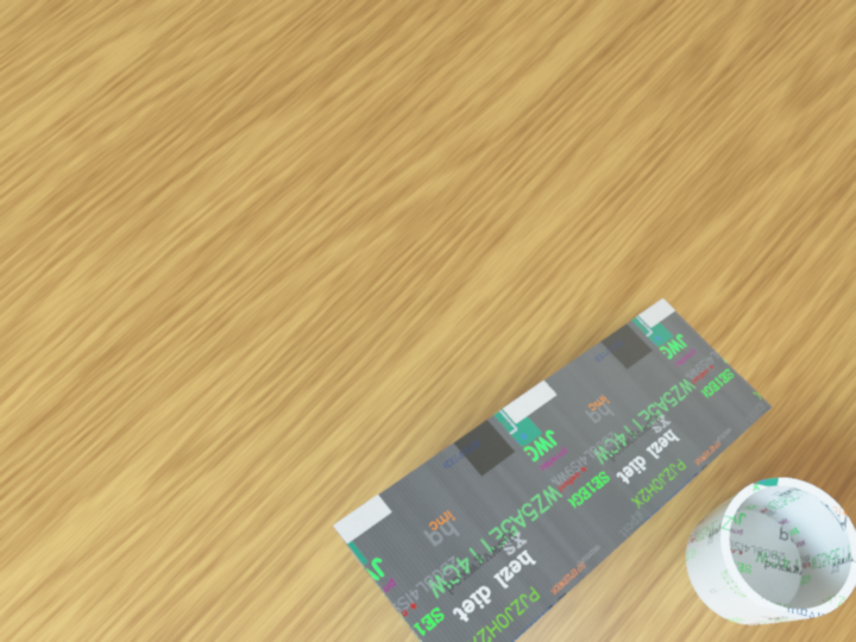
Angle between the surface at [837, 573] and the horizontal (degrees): 90°
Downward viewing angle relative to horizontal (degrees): 68°
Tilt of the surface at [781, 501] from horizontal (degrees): 89°
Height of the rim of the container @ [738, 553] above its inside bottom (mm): 37 mm
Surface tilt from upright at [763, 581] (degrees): 90°
